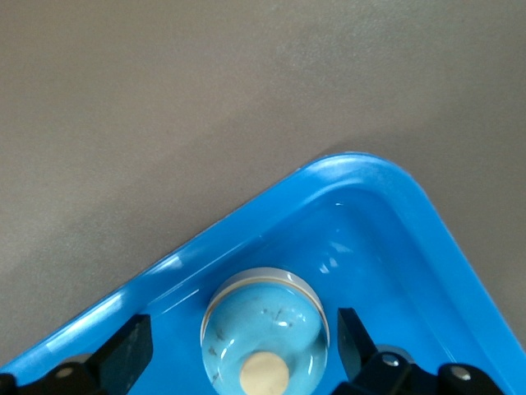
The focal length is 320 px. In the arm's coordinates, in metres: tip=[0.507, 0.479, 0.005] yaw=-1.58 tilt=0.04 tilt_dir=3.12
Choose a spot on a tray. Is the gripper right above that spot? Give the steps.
Tray: at (348, 222)
Spot straight below the gripper: (243, 314)
Offset right in the picture ≈ 0.054 m
Offset up in the picture ≈ 0.046 m
Picture right, in the arm's axes = (cos(yaw), sin(yaw)) = (cos(-1.58), sin(-1.58)) = (-0.009, -1.000)
Picture up, in the arm's axes = (-sin(yaw), cos(yaw)) = (1.000, -0.009)
Move = offset right × picture right + offset up × picture up = 0.054 × (-0.009, -1.000) + 0.046 × (1.000, -0.009) = (0.046, -0.054) m
Target = tip + move = (0.507, 0.479) + (0.046, -0.054) = (0.553, 0.425) m
Distance to move = √(0.046² + (-0.054)²) = 0.071 m
Lined up (within 0.02 m)? 0.071 ≥ 0.02, so no
